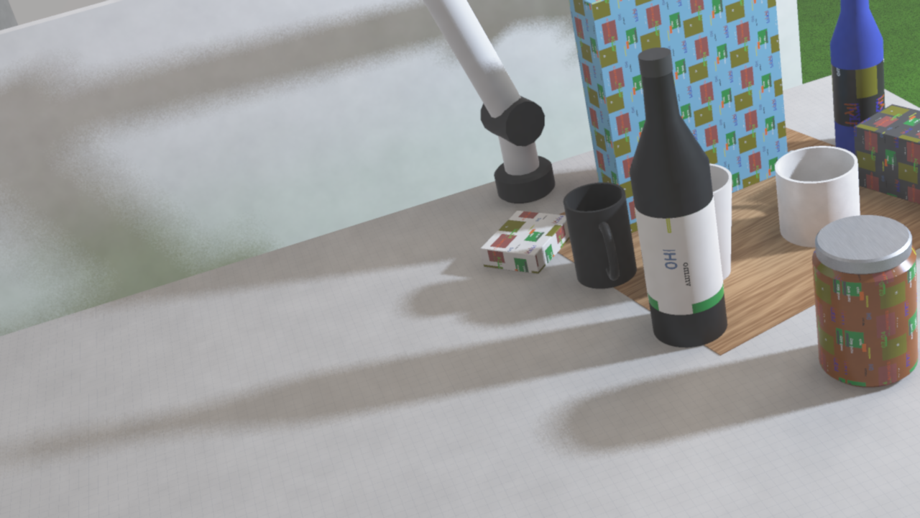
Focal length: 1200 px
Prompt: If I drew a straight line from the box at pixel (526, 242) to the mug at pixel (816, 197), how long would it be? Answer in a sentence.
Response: The distance from the box at pixel (526, 242) to the mug at pixel (816, 197) is 33 cm.

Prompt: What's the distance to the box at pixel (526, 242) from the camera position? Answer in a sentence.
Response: The box at pixel (526, 242) has a depth from the camera of 141 cm.

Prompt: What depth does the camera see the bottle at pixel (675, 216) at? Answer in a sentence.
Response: The scene depth at the bottle at pixel (675, 216) is 113 cm.

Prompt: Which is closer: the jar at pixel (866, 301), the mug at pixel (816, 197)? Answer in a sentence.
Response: Comparing the jar at pixel (866, 301) and the mug at pixel (816, 197), the smaller distance from the camera belongs to the jar.

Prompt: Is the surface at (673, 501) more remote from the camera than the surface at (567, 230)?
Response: no

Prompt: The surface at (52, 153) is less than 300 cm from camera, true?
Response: yes

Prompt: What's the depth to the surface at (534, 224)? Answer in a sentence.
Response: Measured from the camera, the surface at (534, 224) is 144 cm away.

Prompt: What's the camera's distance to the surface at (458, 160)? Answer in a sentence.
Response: The distance from the camera to the surface at (458, 160) is 177 cm.

